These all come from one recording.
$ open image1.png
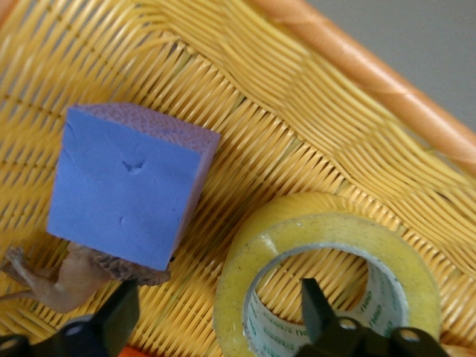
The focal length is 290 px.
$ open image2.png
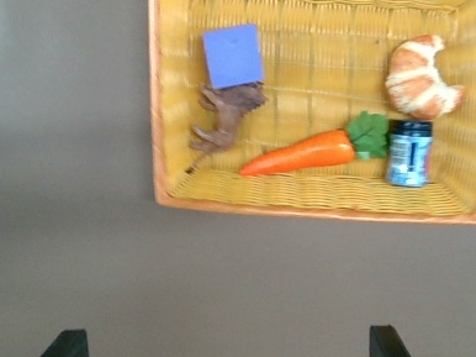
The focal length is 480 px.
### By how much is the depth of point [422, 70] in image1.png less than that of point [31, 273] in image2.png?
49.1 cm

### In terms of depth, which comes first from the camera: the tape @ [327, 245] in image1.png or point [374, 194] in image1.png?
The tape @ [327, 245] in image1.png

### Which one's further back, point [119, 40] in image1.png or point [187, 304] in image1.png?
Point [187, 304] in image1.png

